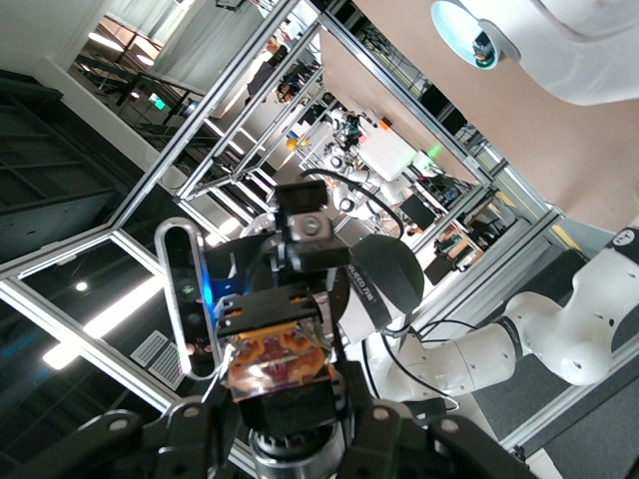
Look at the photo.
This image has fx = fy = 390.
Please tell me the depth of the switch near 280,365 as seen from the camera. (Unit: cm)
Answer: 12.6cm
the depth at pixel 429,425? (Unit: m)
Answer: 0.110m
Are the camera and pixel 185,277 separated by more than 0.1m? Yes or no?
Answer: yes
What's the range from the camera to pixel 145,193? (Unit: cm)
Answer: 138.4cm
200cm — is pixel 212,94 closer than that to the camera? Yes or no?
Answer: yes
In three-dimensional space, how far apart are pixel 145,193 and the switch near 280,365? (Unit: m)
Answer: 1.420m
